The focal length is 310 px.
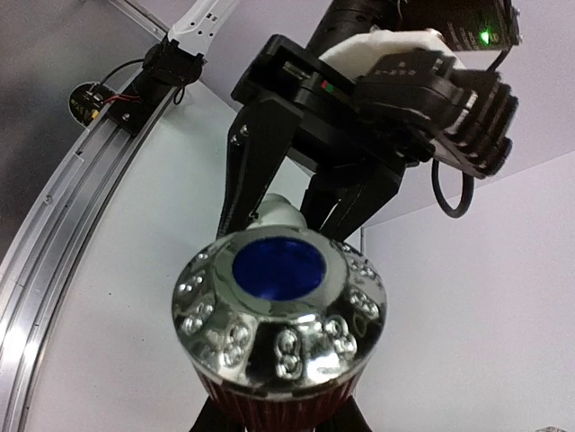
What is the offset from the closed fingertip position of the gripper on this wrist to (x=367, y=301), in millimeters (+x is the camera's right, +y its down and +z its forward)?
(16, -34, -32)

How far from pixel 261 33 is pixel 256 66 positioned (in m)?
0.547

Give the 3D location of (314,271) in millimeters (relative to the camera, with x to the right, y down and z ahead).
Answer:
(7, 11, 64)

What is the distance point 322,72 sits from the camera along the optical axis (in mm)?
126

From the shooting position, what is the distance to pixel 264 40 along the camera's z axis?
1.922ft

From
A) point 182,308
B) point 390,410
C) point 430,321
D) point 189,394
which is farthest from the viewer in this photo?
point 430,321

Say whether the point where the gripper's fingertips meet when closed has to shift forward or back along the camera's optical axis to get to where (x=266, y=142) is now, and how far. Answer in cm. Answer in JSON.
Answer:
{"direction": "forward", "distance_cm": 3.2}

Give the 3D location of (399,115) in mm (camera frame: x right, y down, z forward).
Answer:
(31, -26, 74)

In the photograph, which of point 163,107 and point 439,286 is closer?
point 163,107

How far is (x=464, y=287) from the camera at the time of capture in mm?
710

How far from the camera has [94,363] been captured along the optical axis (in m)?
0.332

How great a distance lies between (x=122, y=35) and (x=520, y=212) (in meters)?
1.074

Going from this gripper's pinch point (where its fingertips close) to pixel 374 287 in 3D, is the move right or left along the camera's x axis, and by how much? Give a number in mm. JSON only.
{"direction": "right", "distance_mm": 18}

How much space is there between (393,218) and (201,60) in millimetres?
817

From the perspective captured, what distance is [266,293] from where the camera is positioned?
0.061 m

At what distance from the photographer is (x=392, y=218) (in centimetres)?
102.1

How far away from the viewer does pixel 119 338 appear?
37.2cm

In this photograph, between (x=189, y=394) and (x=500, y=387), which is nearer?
(x=189, y=394)

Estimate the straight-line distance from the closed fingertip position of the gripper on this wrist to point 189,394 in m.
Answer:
0.419

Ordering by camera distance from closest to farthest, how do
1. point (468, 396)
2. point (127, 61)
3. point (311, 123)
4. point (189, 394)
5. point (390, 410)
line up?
point (311, 123) → point (189, 394) → point (127, 61) → point (468, 396) → point (390, 410)

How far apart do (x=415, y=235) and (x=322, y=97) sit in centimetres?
89.0

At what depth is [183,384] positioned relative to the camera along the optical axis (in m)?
0.416

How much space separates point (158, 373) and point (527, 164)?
1.051m

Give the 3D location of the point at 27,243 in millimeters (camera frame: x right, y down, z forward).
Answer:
(-326, 34, 306)

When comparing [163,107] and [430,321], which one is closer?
[163,107]

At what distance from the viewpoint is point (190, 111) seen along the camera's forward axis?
23.94 inches

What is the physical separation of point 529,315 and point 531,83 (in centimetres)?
55.1
